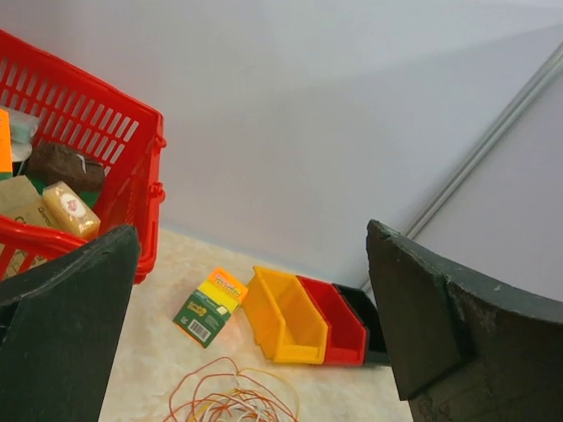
The true width of the yellow bin @ (290, 307) is 5.7 in.
Of the two, the red plastic bin @ (346, 331) and the sponge box @ (207, 309), the one nearest the camera is the sponge box.
The real-world length of the sponge box @ (207, 309) comes to approximately 5.0 in.
The width of the sponge box @ (207, 309) is 2.7 in.
